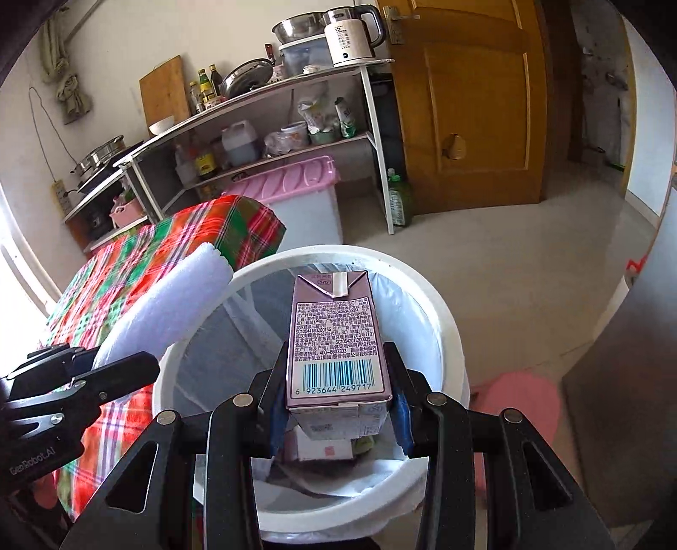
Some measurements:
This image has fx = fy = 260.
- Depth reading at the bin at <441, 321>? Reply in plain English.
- I'd estimate 16.5 centimetres.
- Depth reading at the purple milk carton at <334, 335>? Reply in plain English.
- I'd estimate 10.2 centimetres.
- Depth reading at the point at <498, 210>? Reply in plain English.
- I'd estimate 111.9 centimetres.
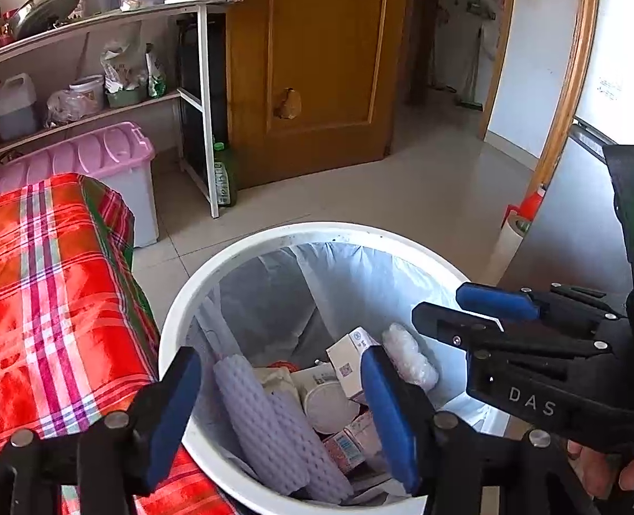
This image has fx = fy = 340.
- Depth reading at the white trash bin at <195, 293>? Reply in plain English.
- I'd estimate 23.0 centimetres.
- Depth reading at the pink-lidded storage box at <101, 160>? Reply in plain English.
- I'd estimate 77.3 centimetres.
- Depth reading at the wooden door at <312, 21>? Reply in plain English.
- I'd estimate 99.3 centimetres.
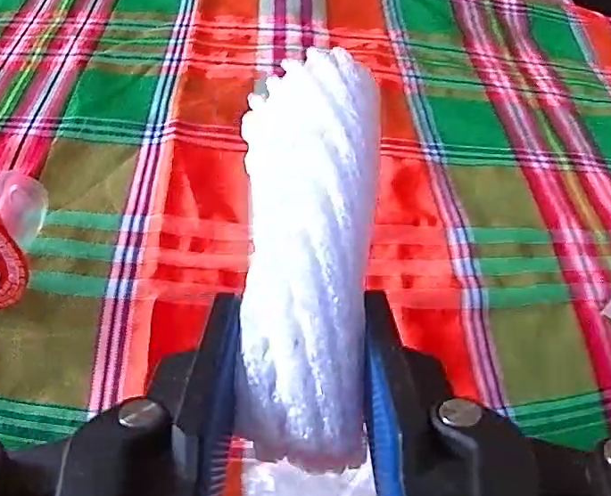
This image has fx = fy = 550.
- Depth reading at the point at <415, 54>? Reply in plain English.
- I'd estimate 32.0 centimetres.
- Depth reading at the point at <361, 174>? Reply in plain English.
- I'd estimate 12.5 centimetres.
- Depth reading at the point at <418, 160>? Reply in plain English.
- I'd estimate 26.0 centimetres.
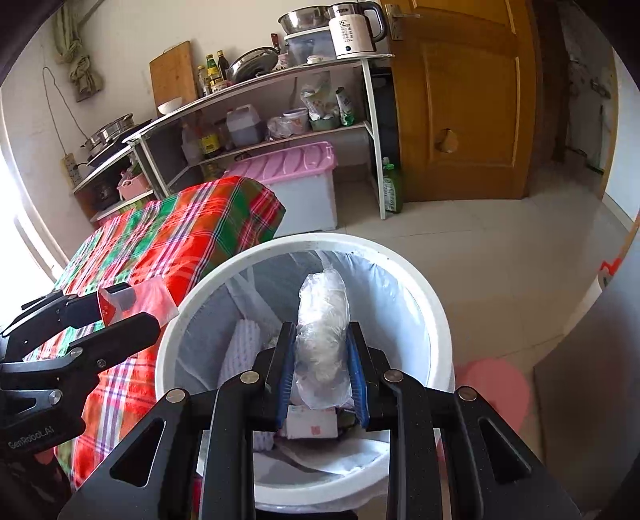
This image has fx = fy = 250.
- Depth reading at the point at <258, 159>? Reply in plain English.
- I'd estimate 109.7 centimetres.
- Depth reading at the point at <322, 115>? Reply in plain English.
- I'd estimate 99.3 centimetres.
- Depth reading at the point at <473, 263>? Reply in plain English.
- I'd estimate 82.1 centimetres.
